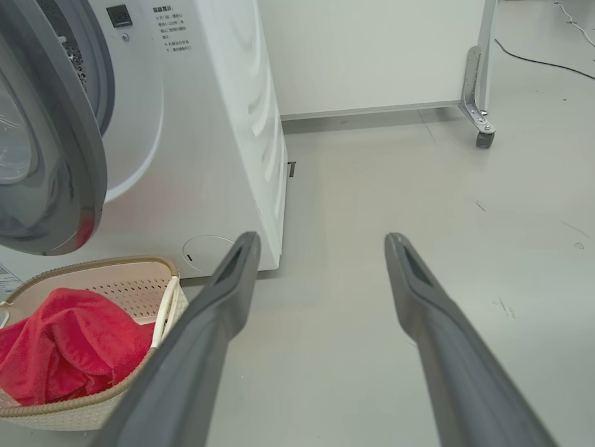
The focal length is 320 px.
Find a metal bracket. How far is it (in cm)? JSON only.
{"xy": [469, 108], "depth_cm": 94.4}
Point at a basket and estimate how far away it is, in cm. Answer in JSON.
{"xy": [137, 280], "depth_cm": 52.2}
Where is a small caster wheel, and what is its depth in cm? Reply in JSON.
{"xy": [483, 137], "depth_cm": 86.6}
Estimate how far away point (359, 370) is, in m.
0.47
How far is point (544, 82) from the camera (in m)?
1.16
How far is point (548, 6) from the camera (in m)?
2.00
